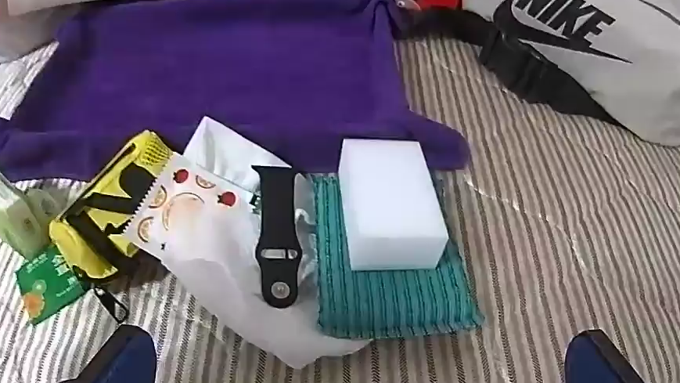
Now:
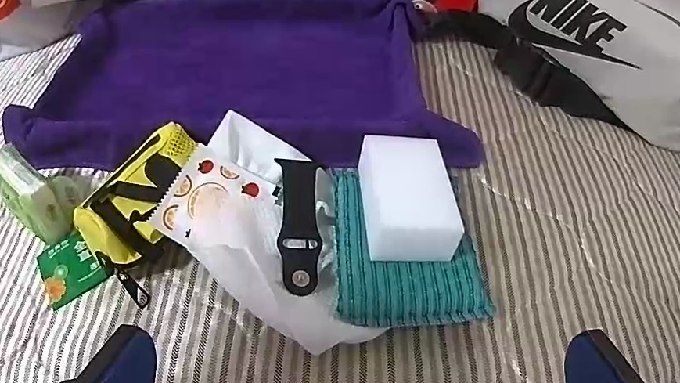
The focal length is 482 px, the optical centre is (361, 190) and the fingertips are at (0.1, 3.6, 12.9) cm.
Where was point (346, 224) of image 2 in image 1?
[326, 232]
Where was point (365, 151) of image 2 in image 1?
[345, 155]
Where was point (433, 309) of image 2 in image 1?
[417, 319]
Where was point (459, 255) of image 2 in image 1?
[444, 262]
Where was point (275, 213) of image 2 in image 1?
[253, 222]
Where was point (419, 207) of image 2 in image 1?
[401, 213]
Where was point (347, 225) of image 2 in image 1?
[328, 233]
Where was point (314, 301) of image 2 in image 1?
[295, 313]
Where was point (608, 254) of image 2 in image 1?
[600, 255]
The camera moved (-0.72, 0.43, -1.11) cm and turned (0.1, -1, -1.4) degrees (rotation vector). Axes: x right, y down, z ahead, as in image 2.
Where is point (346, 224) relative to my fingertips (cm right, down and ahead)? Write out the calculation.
In image 1: (326, 232)
Lens distortion: small
Corrected for the turn = (326, 232) rotated by (-0.1, 1, 1.4) degrees = (333, 232)
Parallax in x = 333 - 346 = -13 px
Pixels from centre = 333 - 361 = -28 px
Depth = (focal length * move right - pixels from centre * move ahead) / parallax = (482 * (-0.72) - (-28) * (-1.11)) / (-13) = (-347.04 - 31.08) / (-13) = -378.12 / (-13) = 29.1 cm
Right of the camera = (x - centre x) * depth / focal length = (346 - 361) * 29.1 / 482 = -0.9 cm
Down from the camera = (y - centre y) * depth / focal length = (224 - 190) * 29.1 / 482 = 2.1 cm
From the fingertips = (right, down, depth) - fingertips = (-0.9, 2.1, 29.1) - (0.1, 3.6, 12.9) = (-1.0, -1.5, 16.2) cm
If I closed now, would that point be between the fingertips? no
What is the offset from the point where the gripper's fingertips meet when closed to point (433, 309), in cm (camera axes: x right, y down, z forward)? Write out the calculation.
In image 1: (417, 319)
Lens distortion: small
Corrected for the turn = (417, 319) rotated by (-0.1, 1, 1.4) degrees = (422, 322)
Parallax in y = 322 - 309 = 13 px
Pixels from centre = 322 - 190 = 132 px
Depth = (focal length * move down - pixels from centre * move ahead) / parallax = (482 * 0.43 - 132 * (-1.11)) / 13 = (207.26 - (-146.52)) / 13 = 353.78 / 13 = 27.2 cm
Right of the camera: about 4.2 cm
Down from the camera: about 6.9 cm
From the fingertips = (right, down, depth) - fingertips = (4.2, 6.9, 27.2) - (0.1, 3.6, 12.9) = (4.1, 3.3, 14.3) cm
If I closed now, would that point be between the fingertips? no
